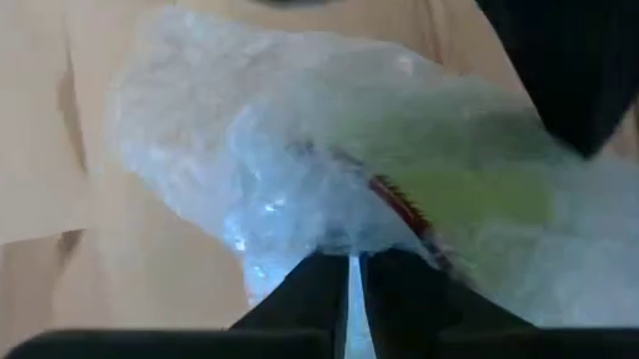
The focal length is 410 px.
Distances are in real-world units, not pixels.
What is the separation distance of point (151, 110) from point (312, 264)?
0.12 metres

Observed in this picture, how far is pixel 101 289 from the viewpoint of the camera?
0.503 ft

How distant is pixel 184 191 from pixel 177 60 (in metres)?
0.06

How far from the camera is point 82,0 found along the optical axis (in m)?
0.17

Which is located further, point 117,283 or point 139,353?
point 117,283

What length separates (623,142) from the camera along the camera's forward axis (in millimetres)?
225

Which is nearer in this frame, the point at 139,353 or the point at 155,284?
the point at 139,353

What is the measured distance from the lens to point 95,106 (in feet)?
0.54

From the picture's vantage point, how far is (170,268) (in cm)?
16.2

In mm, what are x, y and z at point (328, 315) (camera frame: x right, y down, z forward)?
(1, 20, 61)

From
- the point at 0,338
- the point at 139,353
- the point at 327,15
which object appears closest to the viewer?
the point at 139,353

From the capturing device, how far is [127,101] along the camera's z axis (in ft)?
0.55

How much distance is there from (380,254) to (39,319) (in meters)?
0.13

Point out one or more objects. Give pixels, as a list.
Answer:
- bubble wrap [342,237]
- green mug [461,182]

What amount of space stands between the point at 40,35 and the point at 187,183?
3.32 inches

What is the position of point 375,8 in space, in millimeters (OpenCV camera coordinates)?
(28, -87, 205)

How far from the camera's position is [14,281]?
0.481ft

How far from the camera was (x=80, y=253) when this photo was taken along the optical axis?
0.15 metres
